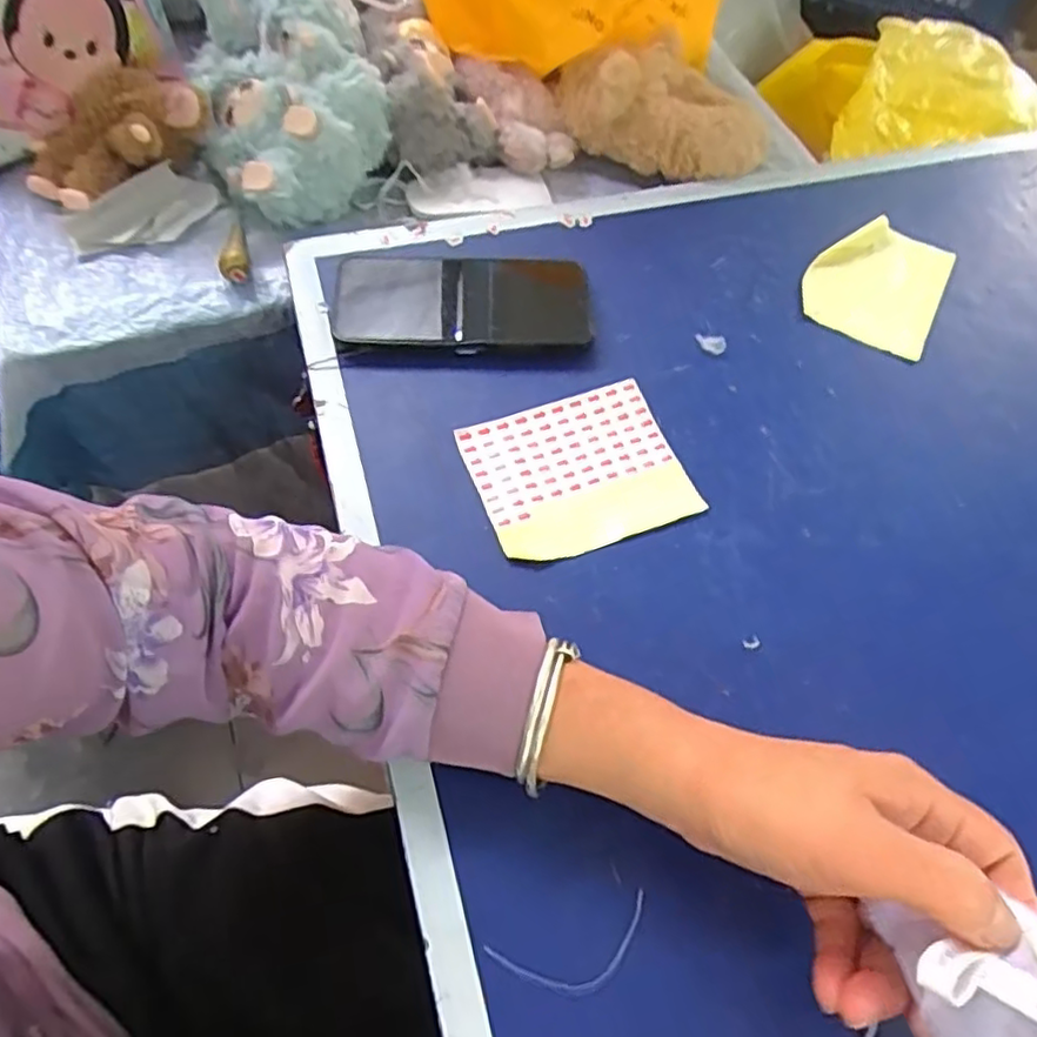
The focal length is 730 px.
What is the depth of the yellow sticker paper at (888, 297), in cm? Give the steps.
Edges: (811, 262), (936, 313)
Real size ≈ 9.9 cm
Size in pixels = sqrt((936 - 811)^2 + (313 - 262)^2) = 135 px
Distance from the camera = focal length * real size / size in pixels = 730 * 9.9 / 135 = 53.5 cm
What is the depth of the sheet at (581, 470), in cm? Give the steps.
Edges: (483, 508), (668, 442)
Real size ≈ 11.7 cm
Size in pixels = sqrt((668 - 483)^2 + (508 - 442)^2) = 196 px
Distance from the camera = focal length * real size / size in pixels = 730 * 11.7 / 196 = 43.6 cm
